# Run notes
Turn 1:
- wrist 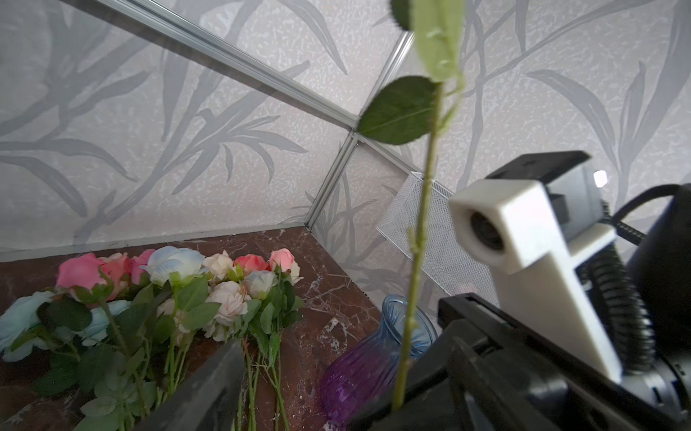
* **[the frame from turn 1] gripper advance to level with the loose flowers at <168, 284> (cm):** 23.4
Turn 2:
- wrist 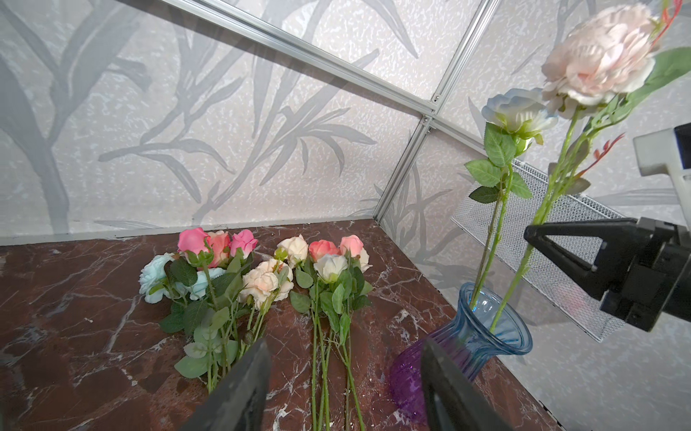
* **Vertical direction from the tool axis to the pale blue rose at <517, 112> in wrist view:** up
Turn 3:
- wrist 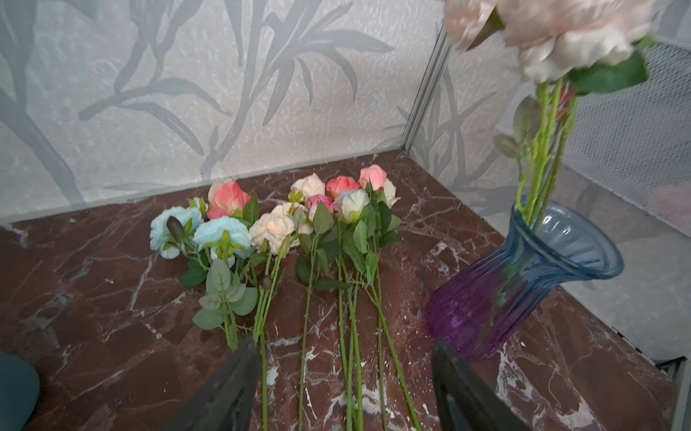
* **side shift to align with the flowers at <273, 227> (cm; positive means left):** 10.9
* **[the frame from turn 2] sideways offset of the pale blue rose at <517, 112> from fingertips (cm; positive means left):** -23.0
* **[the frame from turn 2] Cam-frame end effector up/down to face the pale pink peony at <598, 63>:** up
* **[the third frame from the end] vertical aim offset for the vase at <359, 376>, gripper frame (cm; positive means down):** 30.9
